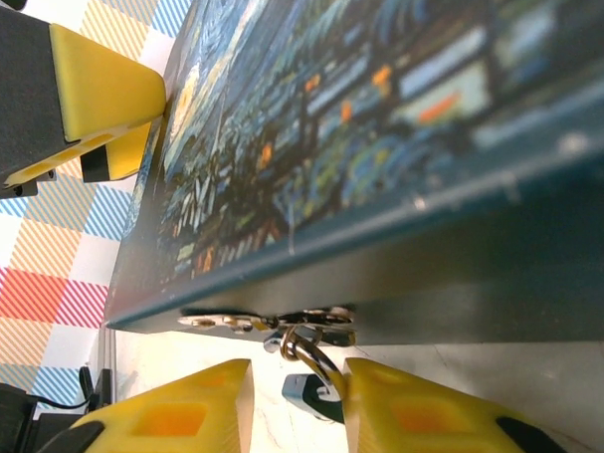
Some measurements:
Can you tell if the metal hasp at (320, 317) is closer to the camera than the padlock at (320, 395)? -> yes
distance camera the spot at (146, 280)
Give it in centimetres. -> 8.5
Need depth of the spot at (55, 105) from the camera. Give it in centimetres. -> 11.7
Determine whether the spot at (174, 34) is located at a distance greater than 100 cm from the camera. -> no
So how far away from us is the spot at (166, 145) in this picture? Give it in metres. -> 0.112
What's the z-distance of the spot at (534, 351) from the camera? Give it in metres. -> 0.086
